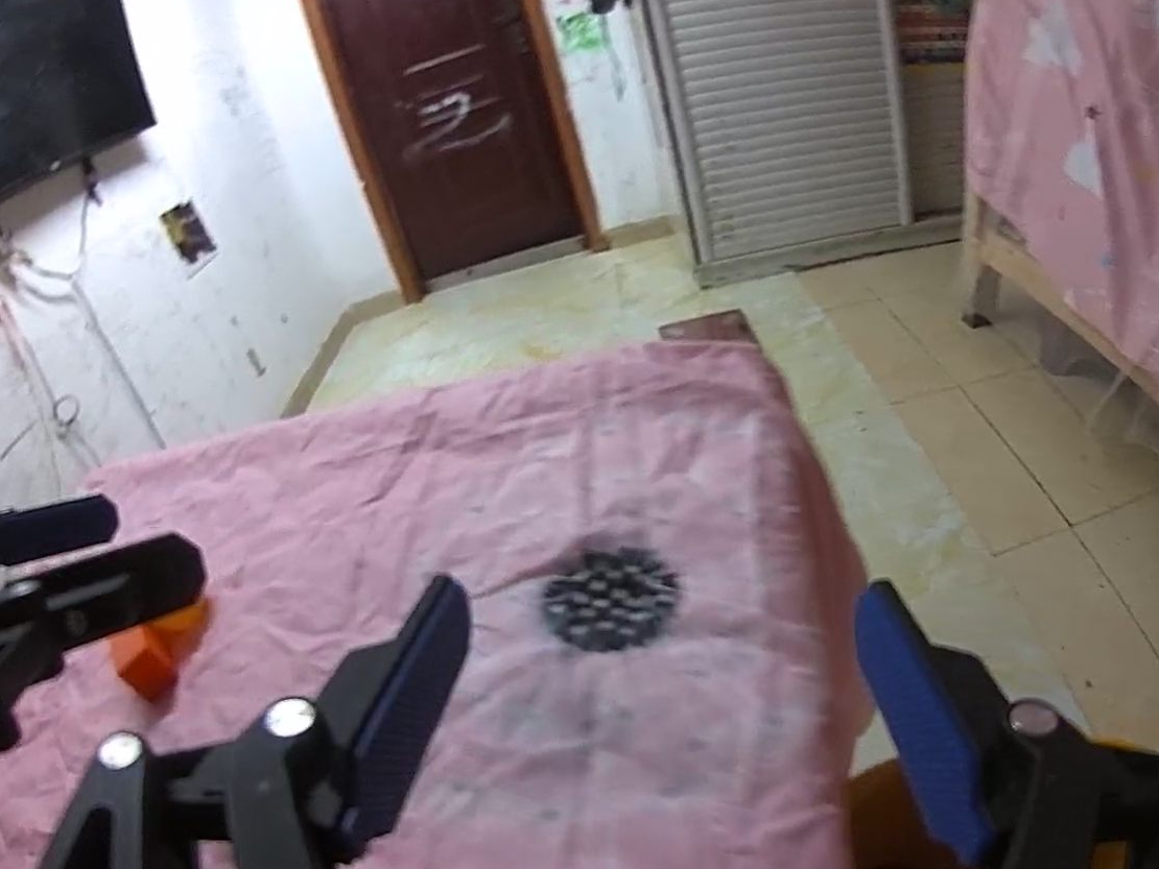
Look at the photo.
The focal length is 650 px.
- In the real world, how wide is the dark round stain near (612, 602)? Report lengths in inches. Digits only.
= 2.0
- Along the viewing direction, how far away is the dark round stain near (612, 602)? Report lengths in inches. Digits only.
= 8.8
